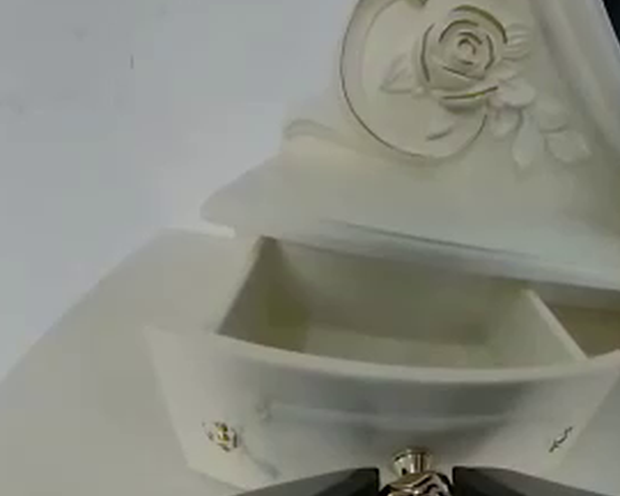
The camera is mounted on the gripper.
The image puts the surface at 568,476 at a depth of 4.8 inches.
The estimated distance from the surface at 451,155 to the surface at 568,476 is 9.3 inches.
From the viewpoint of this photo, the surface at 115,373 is 7.9 inches away.
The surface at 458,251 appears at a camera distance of 5.6 inches.
